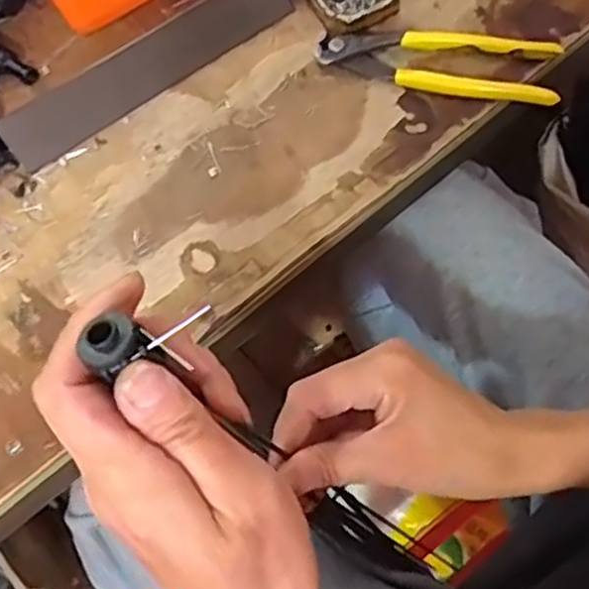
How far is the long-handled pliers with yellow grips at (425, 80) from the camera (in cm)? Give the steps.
Opposite edges: (319, 64), (553, 91)
Physical span: about 16.3 cm
Span in the image = sqrt((553 - 319)^2 + (91 - 64)^2) = 236 px
Focal length: about 700 px
Depth = focal length * physical span / span in the image = 700 * 16.3 / 236 = 48.3 cm
